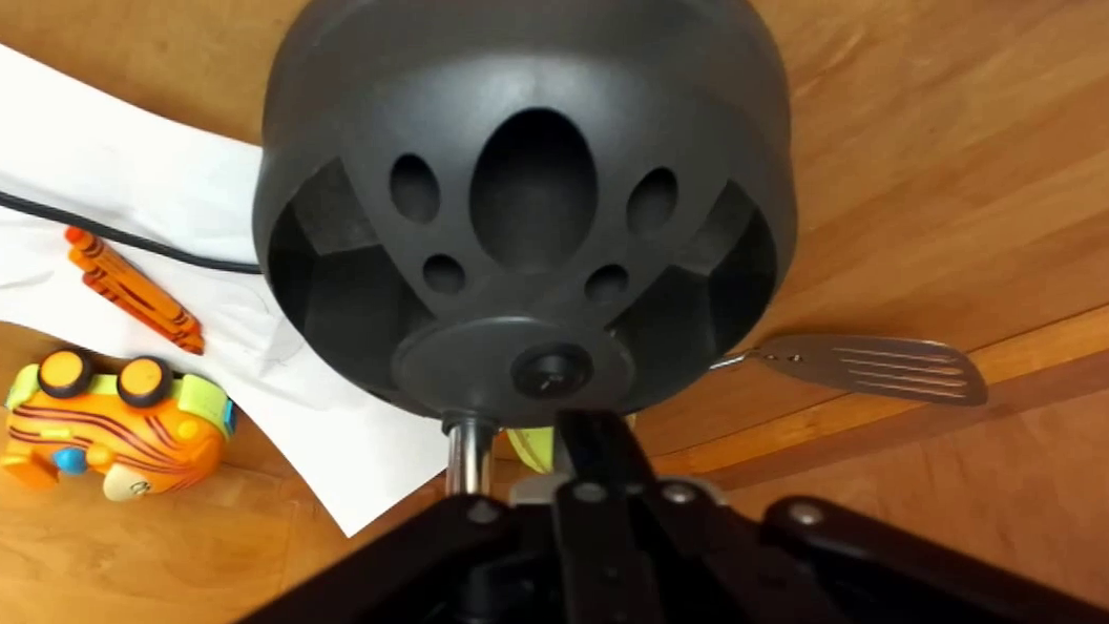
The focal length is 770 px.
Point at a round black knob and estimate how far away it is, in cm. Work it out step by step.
Location: (552, 371)
Opposite edges: (513, 381), (592, 365)
Apparent size = sqrt((592 - 513)^2 + (381 - 365)^2) = 81 px
Physical size ≈ 2.2 cm
Depth = focal length * physical size / apparent size = 770 * 2.2 / 81 = 20.9 cm
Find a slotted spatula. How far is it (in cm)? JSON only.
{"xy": [873, 369], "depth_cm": 35.0}
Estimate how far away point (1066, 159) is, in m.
0.250
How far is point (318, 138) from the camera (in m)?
0.191
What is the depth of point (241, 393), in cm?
45.3
